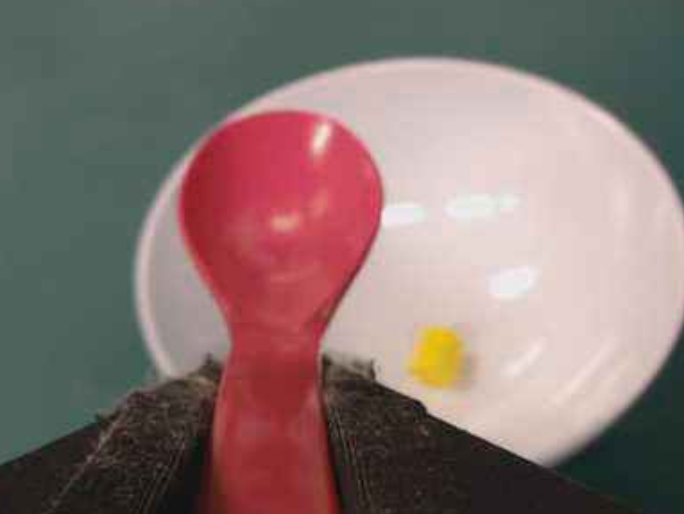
Need depth of the point near 437,357 from the camera. Measure in inches.
Answer: 13.8 inches
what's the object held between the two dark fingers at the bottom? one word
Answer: spoon
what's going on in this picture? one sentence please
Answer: a gripper with dark, worn fingers is holding a pinkish-red spoon near a white bowl with a small yellow thing in it, on a green surface.
Which of the spot at 56,113 or the bowl near 586,233 is the shorter distance from the camera?
Answer: the bowl near 586,233
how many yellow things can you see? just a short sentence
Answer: there is one yellow thing.
What's the distance from my viewpoint to the spot at 525,382? Measure in inches.
Answer: 13.8 inches
